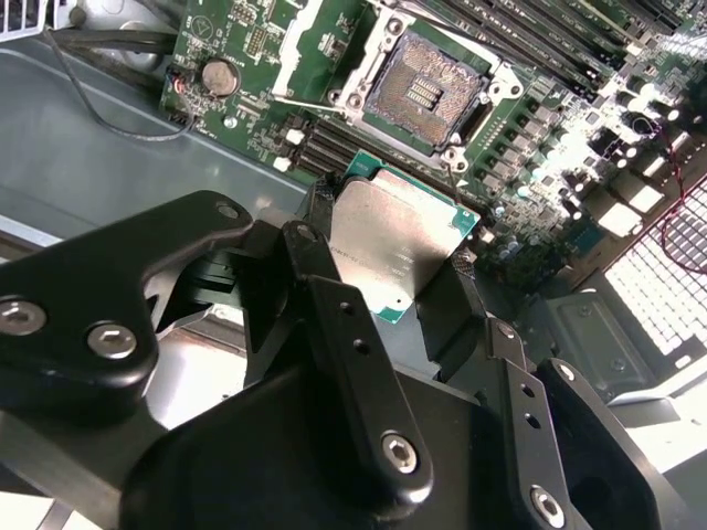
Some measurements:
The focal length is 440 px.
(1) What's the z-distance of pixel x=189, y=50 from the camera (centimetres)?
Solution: 26
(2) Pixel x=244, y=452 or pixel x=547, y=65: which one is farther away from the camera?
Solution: pixel x=547, y=65
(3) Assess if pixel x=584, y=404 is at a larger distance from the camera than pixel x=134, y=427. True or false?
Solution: True
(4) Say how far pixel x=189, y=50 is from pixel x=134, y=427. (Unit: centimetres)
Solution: 25
